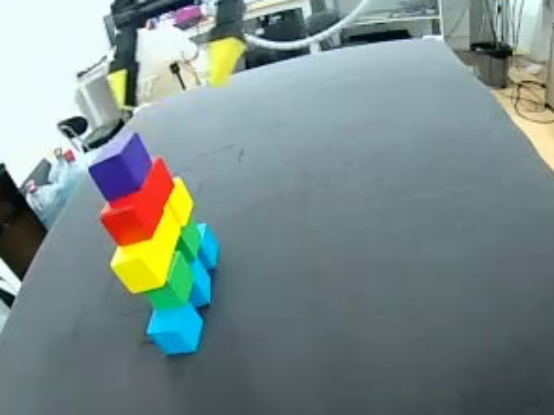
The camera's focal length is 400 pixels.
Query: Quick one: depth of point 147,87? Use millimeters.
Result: Maybe 2060 mm.
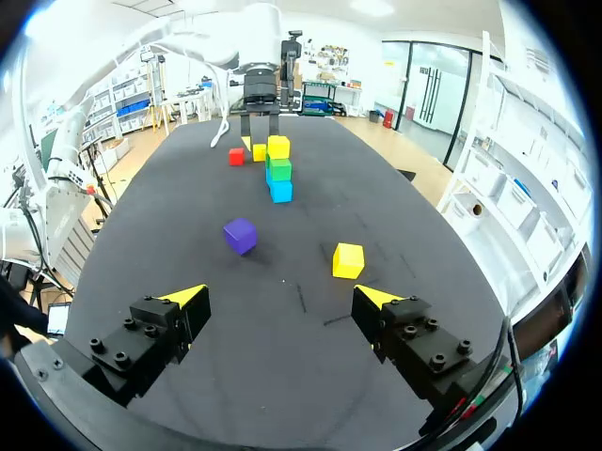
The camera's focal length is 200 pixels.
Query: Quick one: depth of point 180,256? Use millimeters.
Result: Maybe 231 mm.
